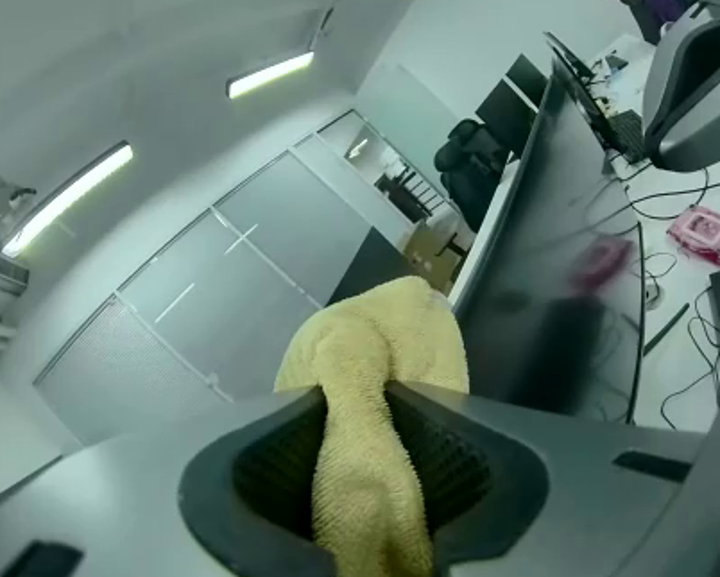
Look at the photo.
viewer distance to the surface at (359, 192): 10.5 feet
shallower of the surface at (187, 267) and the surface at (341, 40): the surface at (187, 267)
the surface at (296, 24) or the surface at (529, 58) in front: the surface at (529, 58)
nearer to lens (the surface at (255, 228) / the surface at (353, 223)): the surface at (255, 228)
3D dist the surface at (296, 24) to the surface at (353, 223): 9.3 feet
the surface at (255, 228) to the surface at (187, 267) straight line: 2.5 feet
